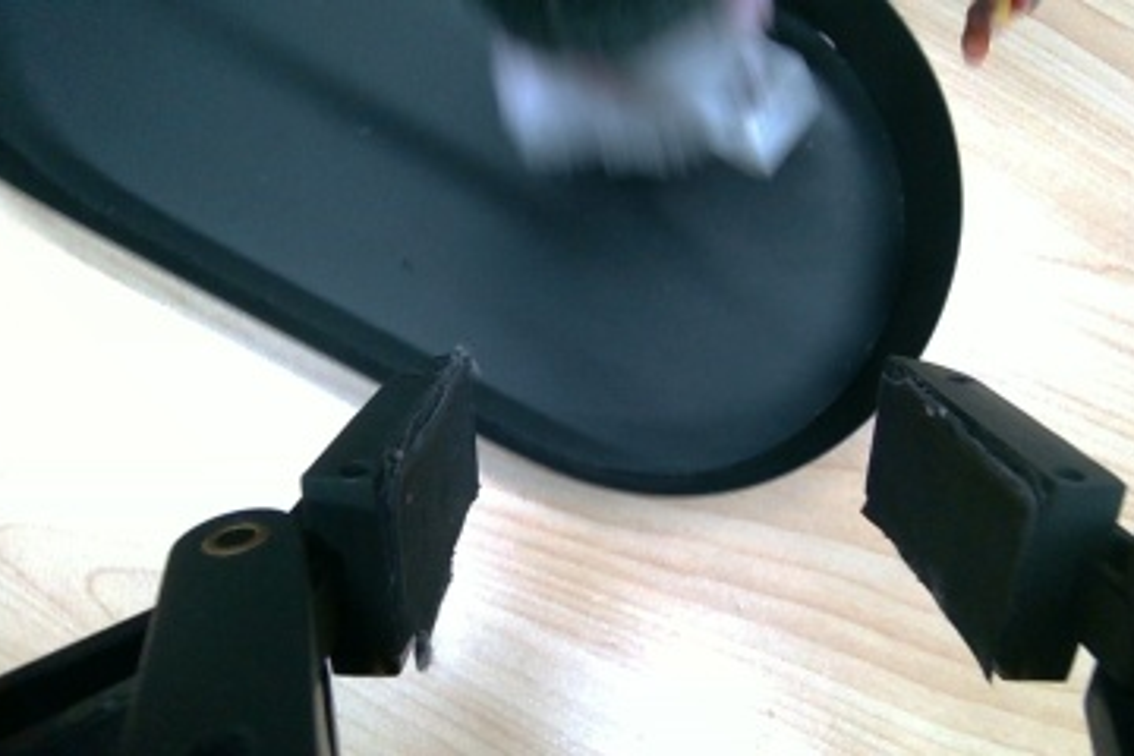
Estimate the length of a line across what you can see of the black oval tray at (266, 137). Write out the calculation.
Actual size ≈ 23.7 cm
Opposite edges: (124, 245), (956, 245)
Size in the image = 956 - 124 = 832 px
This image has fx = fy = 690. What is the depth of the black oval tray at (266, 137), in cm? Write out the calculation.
Depth = focal length · actual size / size in the image = 690 · 23.7 / 832 = 19.7 cm
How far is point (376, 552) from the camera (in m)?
0.07
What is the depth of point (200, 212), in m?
0.19
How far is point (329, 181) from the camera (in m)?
0.20
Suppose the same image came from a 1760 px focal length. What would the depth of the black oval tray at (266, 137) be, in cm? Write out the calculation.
Depth = focal length · actual size / size in the image = 1760 · 23.7 / 832 = 50.1 cm
